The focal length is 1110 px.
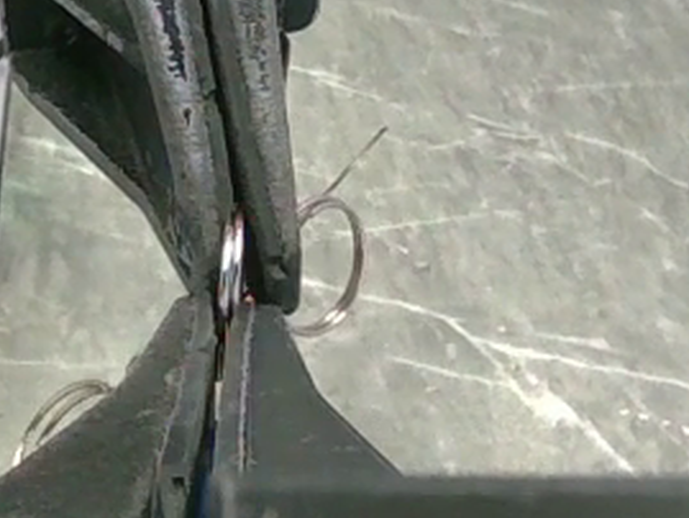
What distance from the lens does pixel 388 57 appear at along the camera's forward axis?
635 millimetres

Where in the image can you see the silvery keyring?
[339, 265]

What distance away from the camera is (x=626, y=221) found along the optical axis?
591 millimetres

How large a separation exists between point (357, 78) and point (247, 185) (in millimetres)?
485

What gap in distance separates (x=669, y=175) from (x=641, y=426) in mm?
156

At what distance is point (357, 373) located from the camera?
20.54 inches

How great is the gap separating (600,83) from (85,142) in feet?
1.664

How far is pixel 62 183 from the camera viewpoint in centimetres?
55.8

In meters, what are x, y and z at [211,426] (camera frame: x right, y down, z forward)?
(-0.012, 0.015, 0.103)

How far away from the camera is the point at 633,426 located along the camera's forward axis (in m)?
0.526

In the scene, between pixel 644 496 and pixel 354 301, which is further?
pixel 354 301

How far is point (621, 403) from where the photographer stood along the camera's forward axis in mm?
532

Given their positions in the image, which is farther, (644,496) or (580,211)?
(580,211)

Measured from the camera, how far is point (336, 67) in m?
0.626

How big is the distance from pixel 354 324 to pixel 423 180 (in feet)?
0.320

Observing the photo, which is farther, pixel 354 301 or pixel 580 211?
pixel 580 211

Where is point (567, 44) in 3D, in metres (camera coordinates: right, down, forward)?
(0.131, -0.127, 0.661)

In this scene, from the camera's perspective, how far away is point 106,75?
183 millimetres
